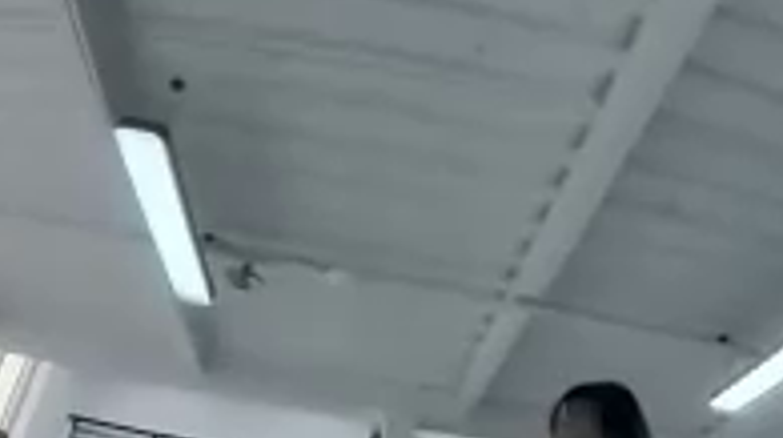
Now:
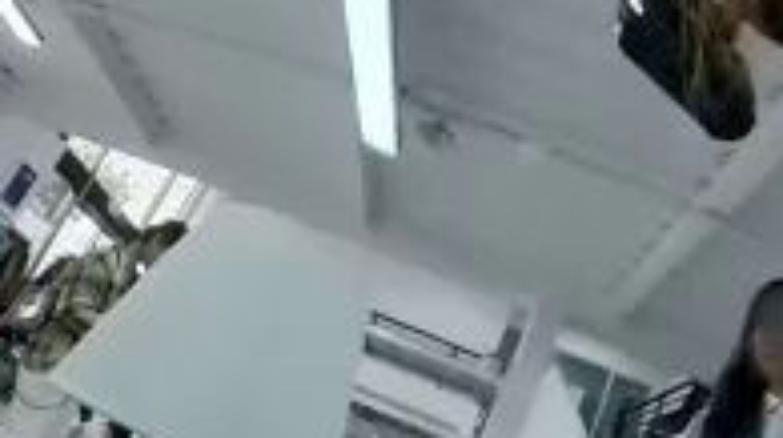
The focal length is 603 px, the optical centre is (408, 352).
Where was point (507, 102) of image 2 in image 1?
[308, 233]
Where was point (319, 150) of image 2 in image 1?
[136, 309]
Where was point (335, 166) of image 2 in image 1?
[156, 321]
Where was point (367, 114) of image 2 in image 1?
[173, 268]
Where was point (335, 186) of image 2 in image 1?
[161, 340]
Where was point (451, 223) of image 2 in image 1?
[285, 355]
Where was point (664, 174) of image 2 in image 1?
[473, 272]
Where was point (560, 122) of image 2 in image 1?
[364, 243]
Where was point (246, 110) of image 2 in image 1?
[58, 279]
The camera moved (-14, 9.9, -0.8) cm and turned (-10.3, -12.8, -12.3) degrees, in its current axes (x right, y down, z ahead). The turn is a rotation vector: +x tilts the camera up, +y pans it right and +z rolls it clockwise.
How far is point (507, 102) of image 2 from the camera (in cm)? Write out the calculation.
Match in image 1: (308, 233)
Lens distortion: too large to triangulate
Estimated depth ≈ 290.1 cm
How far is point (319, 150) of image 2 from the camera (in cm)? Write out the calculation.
Match in image 1: (136, 309)
Lens distortion: too large to triangulate
Estimated depth ≈ 405.8 cm
